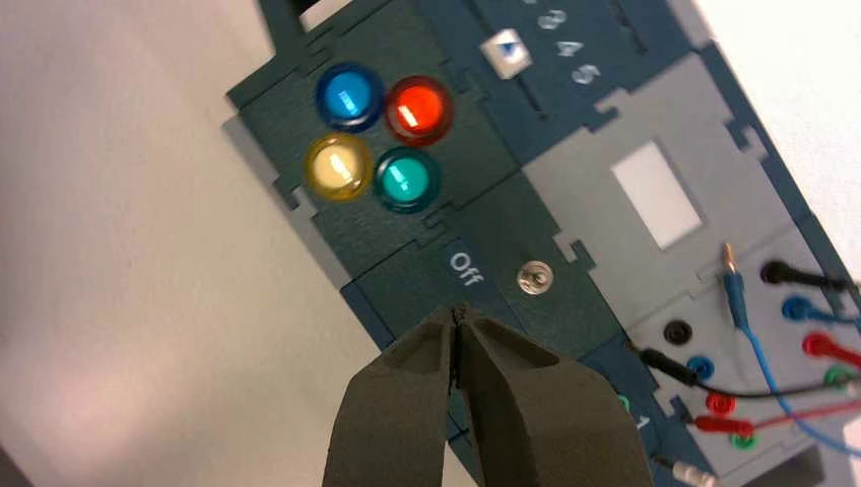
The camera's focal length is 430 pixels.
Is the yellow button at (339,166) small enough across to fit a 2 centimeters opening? no
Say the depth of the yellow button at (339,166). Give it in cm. Estimated at 20.3 centimeters.
